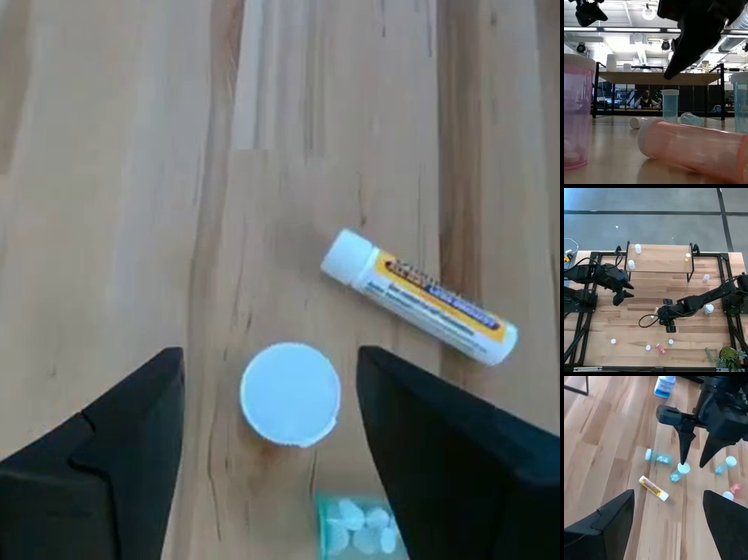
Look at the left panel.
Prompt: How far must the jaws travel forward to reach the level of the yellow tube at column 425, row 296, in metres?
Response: Moving straight along its axis, the tool tip reaches the level of the yellow tube at column 425, row 296 after 0.070 meters.

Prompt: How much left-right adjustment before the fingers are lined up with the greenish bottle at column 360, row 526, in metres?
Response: The TCP must translate sideways to align with the greenish bottle at column 360, row 526, by 0.034 meters right.

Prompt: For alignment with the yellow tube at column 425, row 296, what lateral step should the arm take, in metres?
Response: Laterally, the yellow tube at column 425, row 296 lies away from the gripper tips by 0.058 meters right.

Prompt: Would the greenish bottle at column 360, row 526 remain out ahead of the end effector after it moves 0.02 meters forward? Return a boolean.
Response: true

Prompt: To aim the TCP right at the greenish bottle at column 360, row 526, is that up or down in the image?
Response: In this camera frame, the fingers aim at the greenish bottle at column 360, row 526 once they move down.

